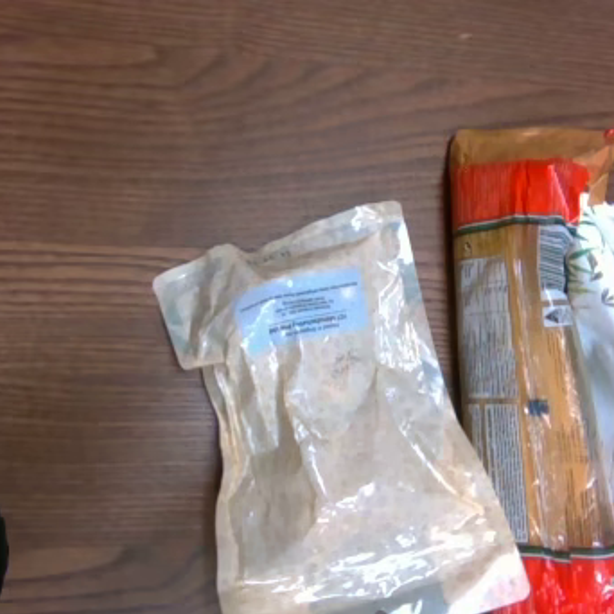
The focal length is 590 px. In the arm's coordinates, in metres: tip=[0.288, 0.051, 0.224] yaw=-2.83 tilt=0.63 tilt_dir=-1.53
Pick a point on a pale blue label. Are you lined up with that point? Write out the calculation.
Pale blue label: at (313, 304)
Going straight down, the gripper lands at: (219, 446)
Gap right in the picture: about 0.046 m
Gap up in the picture: about 0.075 m
Picture right, in the arm's axes = (cos(yaw), sin(yaw)) = (cos(-2.83), sin(-2.83)) = (-0.952, -0.307)
Picture up, in the arm's axes = (-sin(yaw), cos(yaw)) = (0.307, -0.952)
Move = gap right * picture right + gap up * picture up = 0.046 * (-0.952, -0.307) + 0.075 * (0.307, -0.952) = (-0.021, -0.086) m
New position = tip + move = (0.288, 0.051) + (-0.021, -0.086) = (0.267, -0.035) m
Distance to move = sqrt((-0.021)^2 + (-0.086)^2) = 0.089 m
Lined up (within 0.02 m)? 0.089 >= 0.02, so no
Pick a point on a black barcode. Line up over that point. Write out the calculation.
Black barcode: at (553, 232)
Going straight down, the gripper lands at: (219, 446)
Gap right in the picture: about 0.172 m
Gap up in the picture: about 0.115 m
Picture right, in the arm's axes = (cos(yaw), sin(yaw)) = (cos(-2.83), sin(-2.83)) = (-0.952, -0.307)
Picture up, in the arm's axes = (-sin(yaw), cos(yaw)) = (0.307, -0.952)
Move = gap right * picture right + gap up * picture up = 0.172 * (-0.952, -0.307) + 0.115 * (0.307, -0.952) = (-0.128, -0.162) m
New position = tip + move = (0.288, 0.051) + (-0.128, -0.162) = (0.160, -0.111) m
Distance to move = sqrt((-0.128)^2 + (-0.162)^2) = 0.206 m
Lined up before moving (within 0.02 m)? 0.206 >= 0.02, so no
